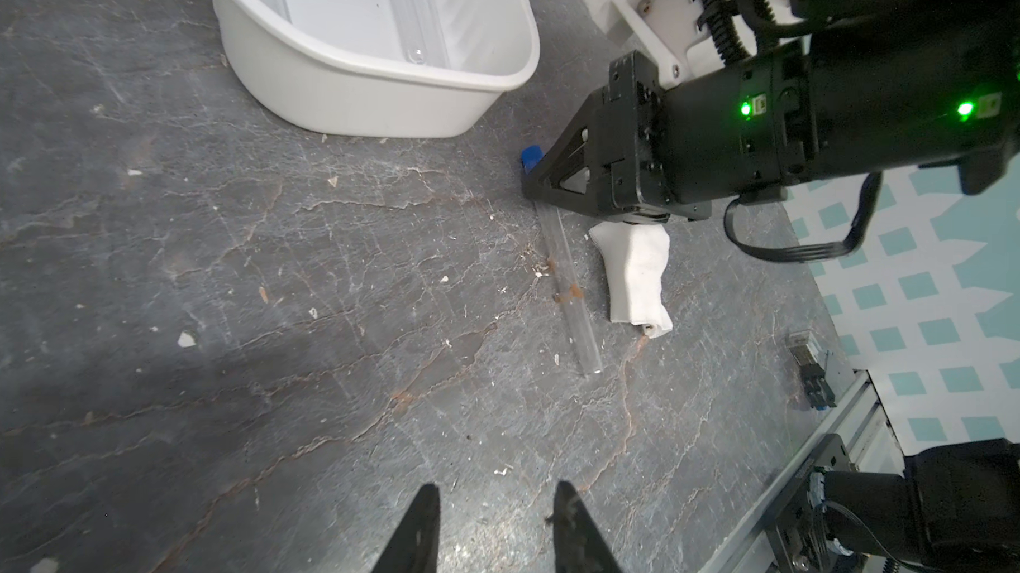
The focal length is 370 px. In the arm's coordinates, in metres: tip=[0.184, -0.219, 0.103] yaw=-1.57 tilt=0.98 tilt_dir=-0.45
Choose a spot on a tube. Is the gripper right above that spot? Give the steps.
Tube: pixel (570, 291)
Spot straight below the gripper: (380, 481)
Gap right in the picture: about 0.123 m
Gap up in the picture: about 0.111 m
Picture right, in the arm's axes = (cos(yaw), sin(yaw)) = (cos(-1.57), sin(-1.57)) = (0.001, -1.000)
Picture up, in the arm's axes = (-sin(yaw), cos(yaw)) = (1.000, 0.001)
Move = gap right * picture right + gap up * picture up = 0.123 * (0.001, -1.000) + 0.111 * (1.000, 0.001) = (0.111, -0.123) m
New position = tip + move = (0.184, -0.219) + (0.111, -0.123) = (0.295, -0.342) m
Distance to move = sqrt(0.111^2 + (-0.123)^2) = 0.166 m
Lined up (within 0.02 m)? 0.166 >= 0.02, so no
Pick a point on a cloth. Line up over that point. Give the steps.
Cloth: pixel (635, 273)
Spot straight below the gripper: (380, 481)
Gap right in the picture: about 0.162 m
Gap up in the picture: about 0.123 m
Picture right, in the arm's axes = (cos(yaw), sin(yaw)) = (cos(-1.57), sin(-1.57)) = (0.001, -1.000)
Picture up, in the arm's axes = (-sin(yaw), cos(yaw)) = (1.000, 0.001)
Move = gap right * picture right + gap up * picture up = 0.162 * (0.001, -1.000) + 0.123 * (1.000, 0.001) = (0.123, -0.162) m
New position = tip + move = (0.184, -0.219) + (0.123, -0.162) = (0.307, -0.381) m
Distance to move = sqrt(0.123^2 + (-0.162)^2) = 0.203 m
Lined up before the move (within 0.02 m)? 0.203 >= 0.02, so no
